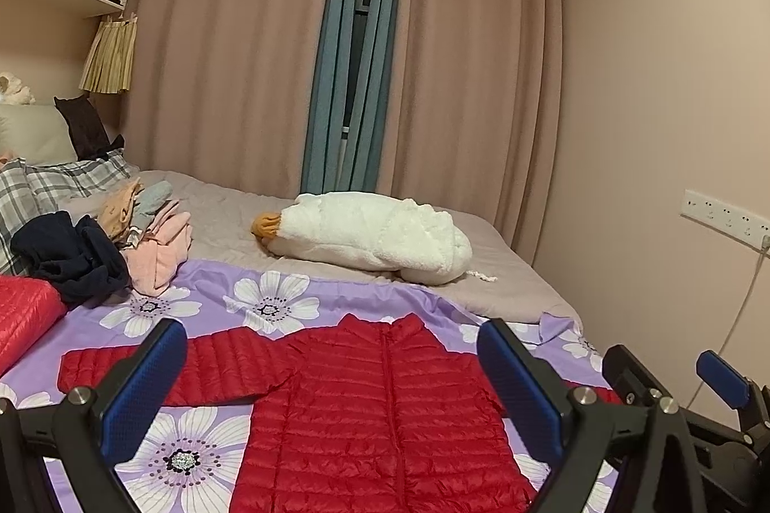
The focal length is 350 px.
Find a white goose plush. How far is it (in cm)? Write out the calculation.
Location: (368, 238)
Edges: (267, 212), (472, 252)
Size in pixels = sqrt((472 - 267)^2 + (252 - 212)^2) = 209 px
Real size: about 59.6 cm
Distance from the camera = focal length * real size / size in pixels = 350 * 59.6 / 209 = 99.8 cm
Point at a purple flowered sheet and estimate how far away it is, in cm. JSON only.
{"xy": [199, 469], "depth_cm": 36.0}
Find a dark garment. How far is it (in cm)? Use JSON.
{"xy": [70, 261], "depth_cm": 64.4}
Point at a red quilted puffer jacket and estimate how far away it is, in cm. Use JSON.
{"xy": [380, 441], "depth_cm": 42.4}
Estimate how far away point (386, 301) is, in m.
0.828
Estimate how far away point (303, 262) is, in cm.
95.2
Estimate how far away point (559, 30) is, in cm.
133.9
